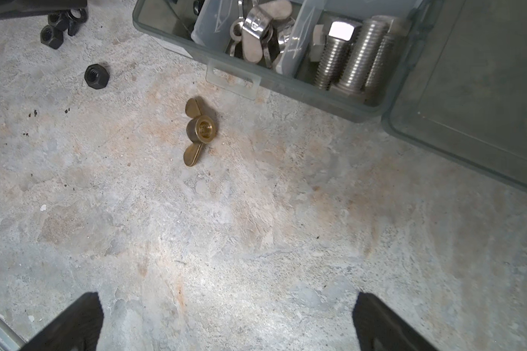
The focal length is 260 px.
Q1. Is pulling the lid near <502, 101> to the left in the photo a way to move it away from the brass wing nut near <201, 126>?
A1. No

Q2. A tray lid slides in from the camera's right side. Which is hidden last: the lid or the brass wing nut near <201, 126>?
A2. The brass wing nut

